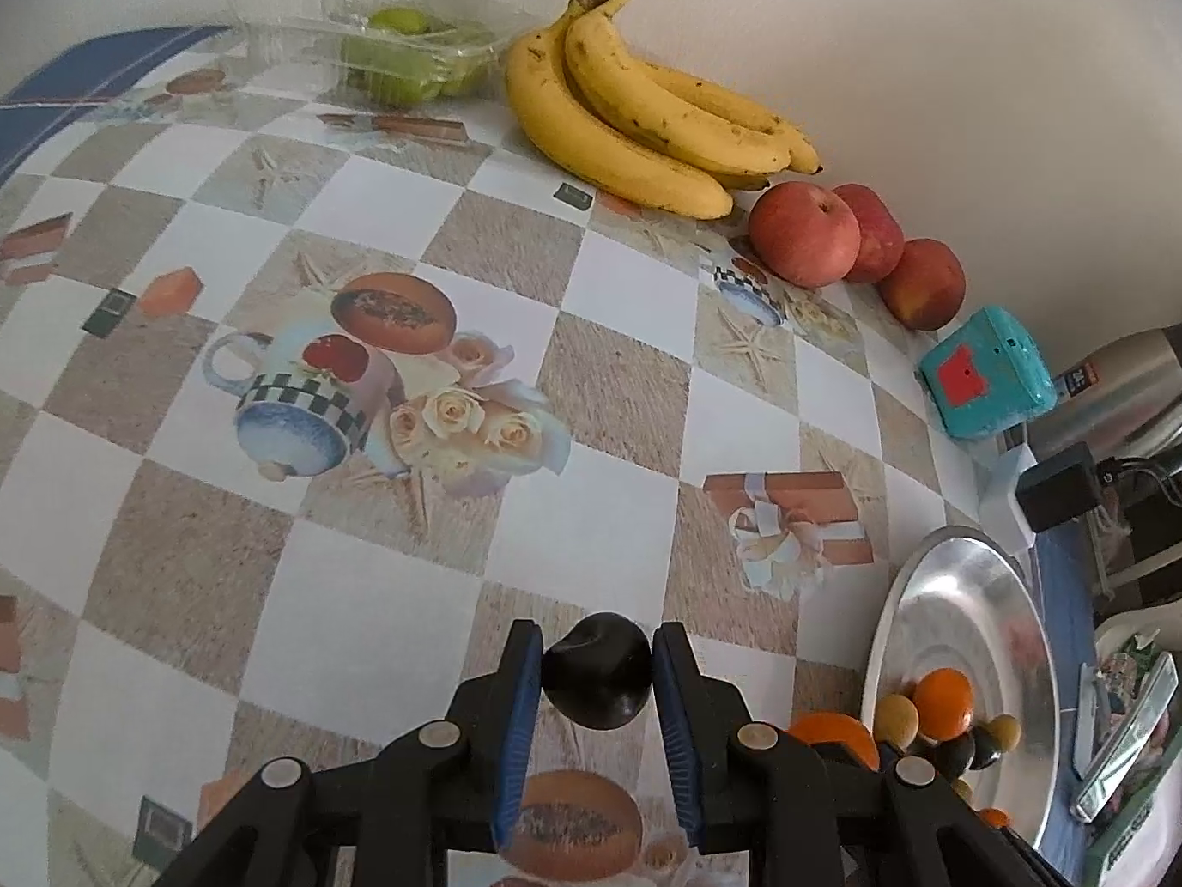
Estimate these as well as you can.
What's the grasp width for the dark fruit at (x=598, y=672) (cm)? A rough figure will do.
3

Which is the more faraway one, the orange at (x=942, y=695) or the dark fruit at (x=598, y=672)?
orange

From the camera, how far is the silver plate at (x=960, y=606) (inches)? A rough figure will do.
10

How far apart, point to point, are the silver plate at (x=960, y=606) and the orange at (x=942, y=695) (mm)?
85

